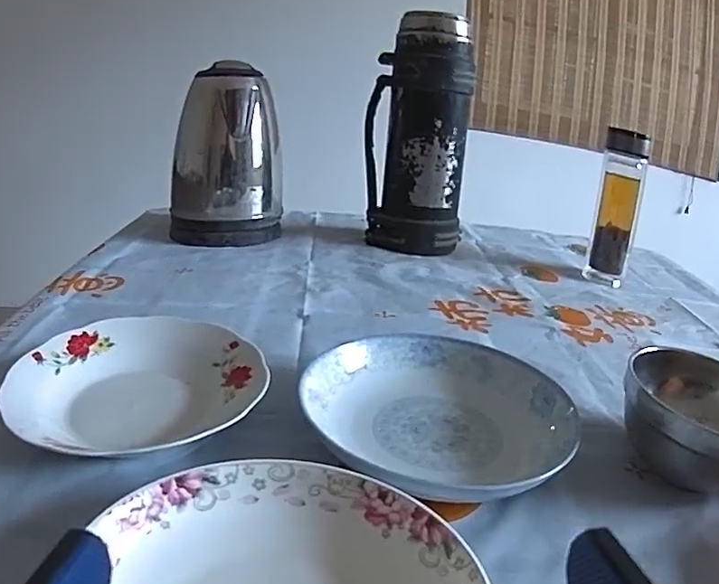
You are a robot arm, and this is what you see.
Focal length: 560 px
The distance between the camera and the spot at pixel (510,455) comes out to three hundred eighteen millimetres.
The estimated depth of the spot at pixel (700,478) from the camera is two hundred seventy-nine millimetres.
Looking through the camera, the spot at pixel (317,334) is about four hundred seventy-two millimetres away.
From the camera's viewpoint, the farther of the spot at pixel (437,248) and the spot at pixel (619,352) is the spot at pixel (437,248).
The image puts the spot at pixel (571,64) at a depth of one thousand eight hundred ninety millimetres.
